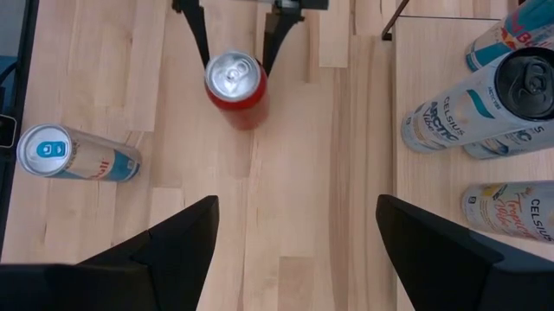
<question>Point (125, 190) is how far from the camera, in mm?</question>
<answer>387 mm</answer>
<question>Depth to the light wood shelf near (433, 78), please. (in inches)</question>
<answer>14 in</answer>
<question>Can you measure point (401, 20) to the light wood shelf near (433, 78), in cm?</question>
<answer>9 cm</answer>
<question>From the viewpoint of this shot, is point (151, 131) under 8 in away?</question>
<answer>no</answer>
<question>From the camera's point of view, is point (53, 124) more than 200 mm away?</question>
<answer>yes</answer>
